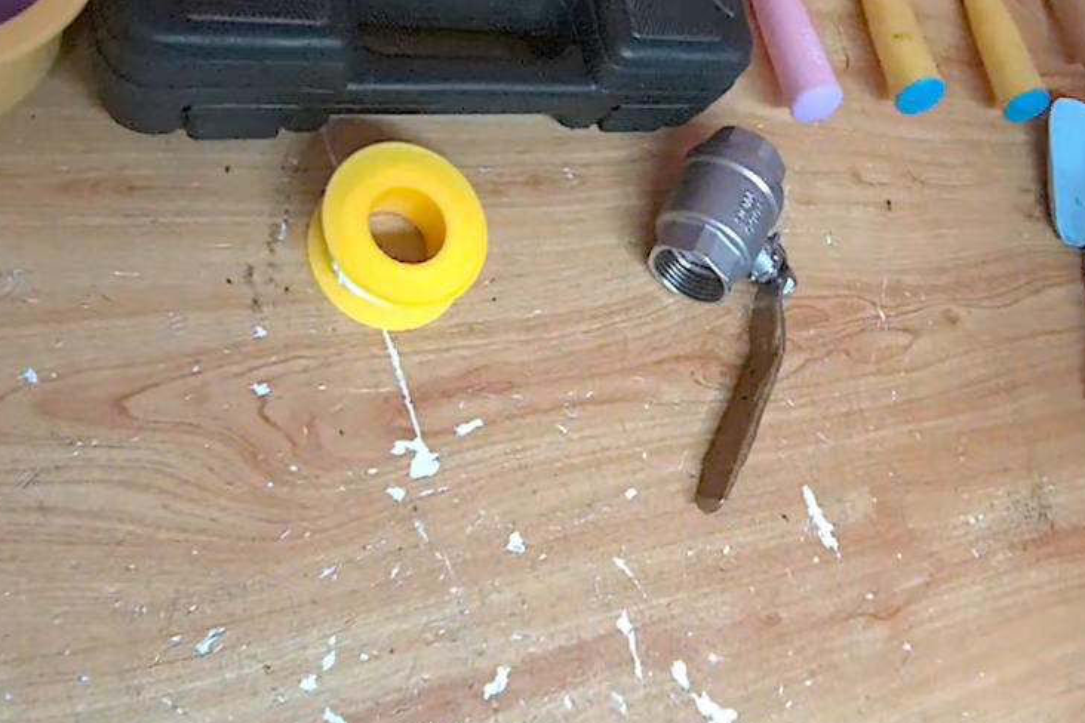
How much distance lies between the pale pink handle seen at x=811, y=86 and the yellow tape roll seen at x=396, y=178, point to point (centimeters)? 19.6 centimeters
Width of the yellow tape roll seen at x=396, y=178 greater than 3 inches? no
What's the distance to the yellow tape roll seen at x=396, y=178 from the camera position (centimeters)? 35.0 centimeters
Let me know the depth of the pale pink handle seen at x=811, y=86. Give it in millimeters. 454 millimeters
